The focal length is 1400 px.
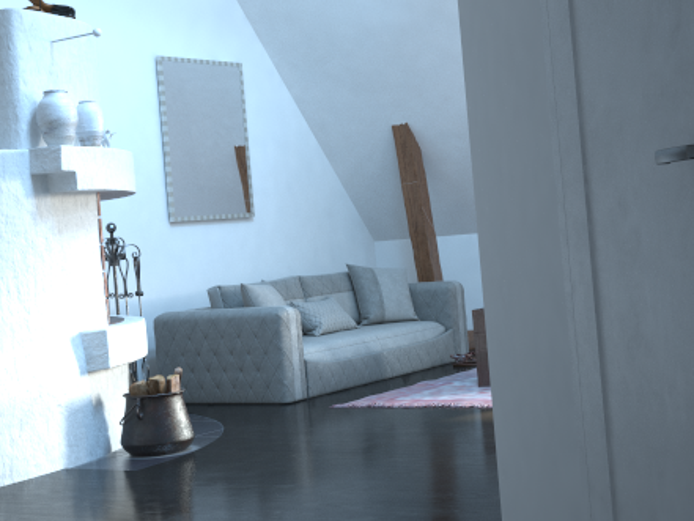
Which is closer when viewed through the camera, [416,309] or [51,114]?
[51,114]

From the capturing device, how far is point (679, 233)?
2488 millimetres

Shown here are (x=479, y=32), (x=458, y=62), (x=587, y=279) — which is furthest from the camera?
(x=458, y=62)

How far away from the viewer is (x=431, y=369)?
10.2 metres

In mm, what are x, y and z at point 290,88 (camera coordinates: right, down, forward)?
(-456, -1381, 11187)

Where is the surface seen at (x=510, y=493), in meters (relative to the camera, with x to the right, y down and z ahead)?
(0.43, 0.61, 3.68)

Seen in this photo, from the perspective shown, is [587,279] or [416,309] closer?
[587,279]

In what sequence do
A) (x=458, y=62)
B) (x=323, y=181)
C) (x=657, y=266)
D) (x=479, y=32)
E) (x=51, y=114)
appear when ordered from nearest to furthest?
1. (x=657, y=266)
2. (x=479, y=32)
3. (x=51, y=114)
4. (x=458, y=62)
5. (x=323, y=181)

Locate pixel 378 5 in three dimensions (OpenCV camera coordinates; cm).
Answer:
(23, -188, 1022)

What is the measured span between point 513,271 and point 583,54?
761 mm

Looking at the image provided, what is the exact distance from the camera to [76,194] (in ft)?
23.7

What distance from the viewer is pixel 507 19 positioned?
335 centimetres

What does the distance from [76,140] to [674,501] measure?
17.2 ft

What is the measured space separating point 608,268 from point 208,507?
307 centimetres

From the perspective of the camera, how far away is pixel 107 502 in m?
5.85

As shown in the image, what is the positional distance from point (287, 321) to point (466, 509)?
12.5 ft

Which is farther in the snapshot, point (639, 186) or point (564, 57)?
point (564, 57)

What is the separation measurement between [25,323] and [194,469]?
1118 mm

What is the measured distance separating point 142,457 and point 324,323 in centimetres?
292

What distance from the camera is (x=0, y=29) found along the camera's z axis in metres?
6.93

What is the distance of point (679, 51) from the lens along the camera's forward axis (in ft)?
7.92

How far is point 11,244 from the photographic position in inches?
268

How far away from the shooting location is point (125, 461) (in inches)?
275
